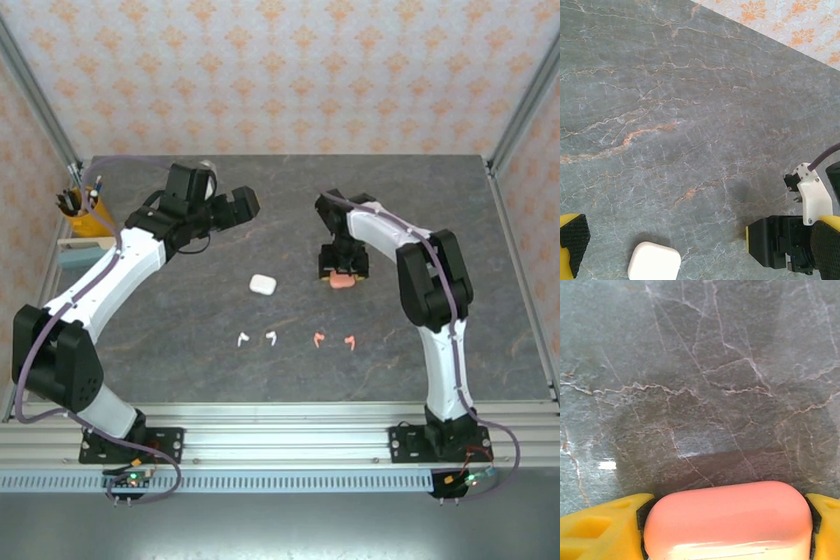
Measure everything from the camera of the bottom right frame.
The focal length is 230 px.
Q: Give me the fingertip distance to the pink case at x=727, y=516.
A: 21 mm.
